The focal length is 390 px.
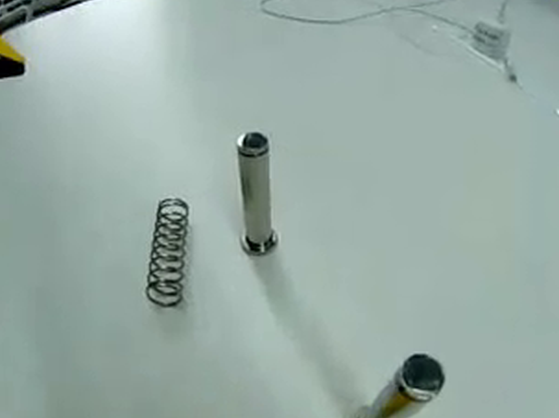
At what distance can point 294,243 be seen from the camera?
17.9 cm

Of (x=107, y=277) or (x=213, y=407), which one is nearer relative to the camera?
(x=213, y=407)

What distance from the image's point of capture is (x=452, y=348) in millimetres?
140

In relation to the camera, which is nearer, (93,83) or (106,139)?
(106,139)

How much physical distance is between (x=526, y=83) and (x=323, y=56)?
212 mm

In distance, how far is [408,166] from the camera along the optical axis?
220 mm

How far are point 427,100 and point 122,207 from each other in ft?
0.756

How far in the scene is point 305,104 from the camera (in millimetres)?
268

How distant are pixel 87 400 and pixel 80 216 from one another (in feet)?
0.343

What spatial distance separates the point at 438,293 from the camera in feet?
0.521

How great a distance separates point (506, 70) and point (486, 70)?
0.090ft

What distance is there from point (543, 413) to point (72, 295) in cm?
21.3

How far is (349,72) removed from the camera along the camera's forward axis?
30.7cm

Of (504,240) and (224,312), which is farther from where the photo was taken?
(504,240)

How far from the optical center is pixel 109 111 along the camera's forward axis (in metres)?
0.271

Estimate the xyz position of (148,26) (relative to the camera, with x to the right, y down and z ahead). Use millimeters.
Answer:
(-157, -224, 415)

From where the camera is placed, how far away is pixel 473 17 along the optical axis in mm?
486

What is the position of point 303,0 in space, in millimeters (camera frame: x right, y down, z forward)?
(31, -283, 471)

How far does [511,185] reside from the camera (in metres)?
0.212

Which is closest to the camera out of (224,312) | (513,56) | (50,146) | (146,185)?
(224,312)

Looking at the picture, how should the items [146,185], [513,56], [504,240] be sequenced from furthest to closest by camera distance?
[513,56] → [146,185] → [504,240]

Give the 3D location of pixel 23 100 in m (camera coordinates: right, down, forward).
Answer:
(-0.245, -0.112, 0.306)
